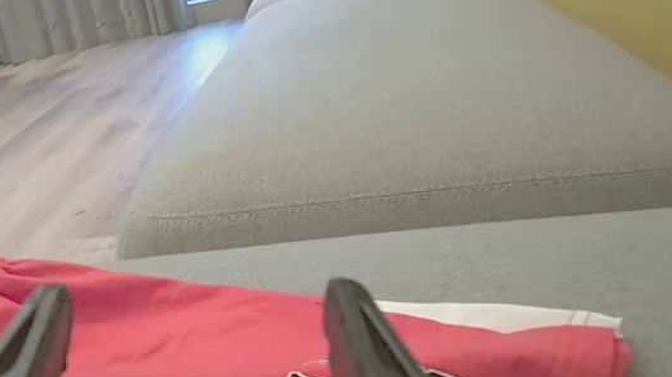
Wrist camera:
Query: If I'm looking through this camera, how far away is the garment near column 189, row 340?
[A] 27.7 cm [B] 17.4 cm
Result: A
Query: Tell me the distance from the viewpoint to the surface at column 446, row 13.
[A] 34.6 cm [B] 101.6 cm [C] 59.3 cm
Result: B
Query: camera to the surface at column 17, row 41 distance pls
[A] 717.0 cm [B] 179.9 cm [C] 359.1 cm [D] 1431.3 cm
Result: C
